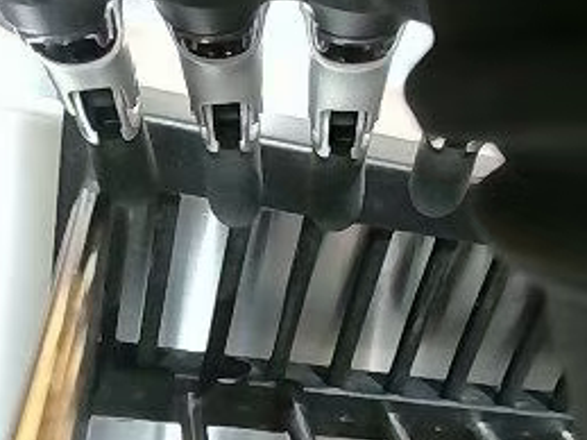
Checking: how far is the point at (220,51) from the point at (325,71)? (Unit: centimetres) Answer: 2.8 centimetres.
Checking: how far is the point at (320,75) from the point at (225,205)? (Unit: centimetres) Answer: 4.6 centimetres.
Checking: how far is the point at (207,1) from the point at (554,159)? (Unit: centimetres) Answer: 5.7 centimetres.
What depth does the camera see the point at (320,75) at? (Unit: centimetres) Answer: 16.8 centimetres.
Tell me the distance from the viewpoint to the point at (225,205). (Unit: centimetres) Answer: 19.6 centimetres.
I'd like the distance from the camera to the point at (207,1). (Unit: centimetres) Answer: 10.0 centimetres.
